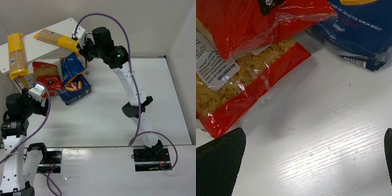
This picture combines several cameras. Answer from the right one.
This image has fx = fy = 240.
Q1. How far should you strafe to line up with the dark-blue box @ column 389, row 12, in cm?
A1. Best guess: 9.4 centimetres right.

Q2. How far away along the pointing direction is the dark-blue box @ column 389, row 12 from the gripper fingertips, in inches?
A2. 8.5 inches.

